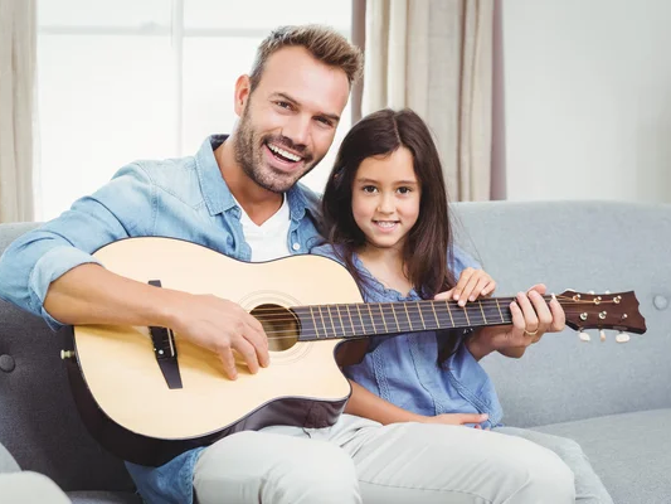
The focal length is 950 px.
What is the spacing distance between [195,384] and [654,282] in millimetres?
1336

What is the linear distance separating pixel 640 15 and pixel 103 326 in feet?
8.66

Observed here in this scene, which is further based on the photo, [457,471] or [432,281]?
[432,281]

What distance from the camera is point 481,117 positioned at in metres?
3.13

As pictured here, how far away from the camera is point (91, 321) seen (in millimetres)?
1513

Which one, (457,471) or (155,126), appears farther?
(155,126)

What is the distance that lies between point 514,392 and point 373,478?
0.76 metres

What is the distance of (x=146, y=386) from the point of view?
58.7 inches

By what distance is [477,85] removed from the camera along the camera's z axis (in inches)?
123

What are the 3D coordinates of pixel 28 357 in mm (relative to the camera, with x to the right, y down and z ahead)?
(-579, 198, 1782)

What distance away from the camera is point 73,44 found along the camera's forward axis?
317 cm

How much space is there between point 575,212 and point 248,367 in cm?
115

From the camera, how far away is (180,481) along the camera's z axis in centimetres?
152

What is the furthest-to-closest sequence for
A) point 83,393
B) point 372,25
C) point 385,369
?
point 372,25 → point 385,369 → point 83,393

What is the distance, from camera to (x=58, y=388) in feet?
5.91

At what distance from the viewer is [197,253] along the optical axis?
5.54 ft

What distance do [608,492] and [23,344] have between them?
1.13m

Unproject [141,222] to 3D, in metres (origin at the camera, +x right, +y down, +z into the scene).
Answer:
(-0.36, -0.05, 1.74)

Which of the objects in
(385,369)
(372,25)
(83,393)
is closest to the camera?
(83,393)

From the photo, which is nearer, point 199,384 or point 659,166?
point 199,384

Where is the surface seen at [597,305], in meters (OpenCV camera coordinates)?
(0.50, 0.10, 1.81)

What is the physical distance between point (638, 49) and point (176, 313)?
2552 millimetres

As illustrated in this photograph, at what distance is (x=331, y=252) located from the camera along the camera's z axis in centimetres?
190
